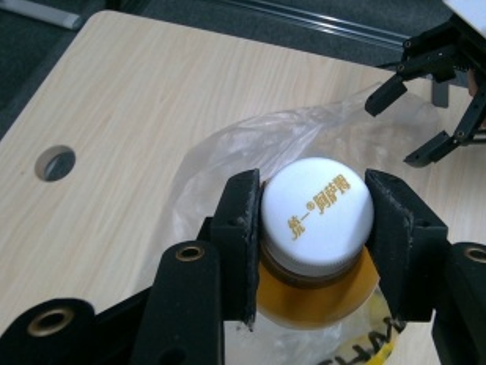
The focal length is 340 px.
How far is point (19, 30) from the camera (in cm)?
141.2
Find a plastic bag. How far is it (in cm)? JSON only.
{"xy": [332, 131], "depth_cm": 41.7}
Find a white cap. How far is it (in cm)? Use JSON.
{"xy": [316, 206], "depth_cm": 9.1}
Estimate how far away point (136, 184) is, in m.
0.40
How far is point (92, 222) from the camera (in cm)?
38.2
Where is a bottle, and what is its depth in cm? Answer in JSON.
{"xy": [318, 274], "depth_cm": 9.0}
